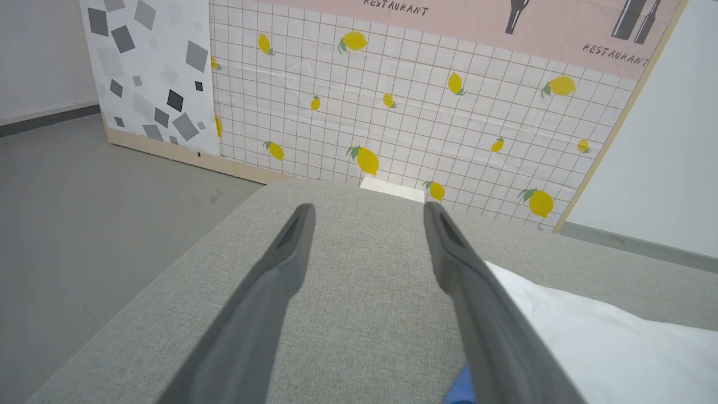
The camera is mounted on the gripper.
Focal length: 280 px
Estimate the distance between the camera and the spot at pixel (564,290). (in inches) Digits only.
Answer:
11.1
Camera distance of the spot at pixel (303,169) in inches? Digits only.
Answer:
41.3
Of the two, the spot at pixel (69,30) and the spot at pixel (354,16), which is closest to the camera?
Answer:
spot at pixel (354,16)
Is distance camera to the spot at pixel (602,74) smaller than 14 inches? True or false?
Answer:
false
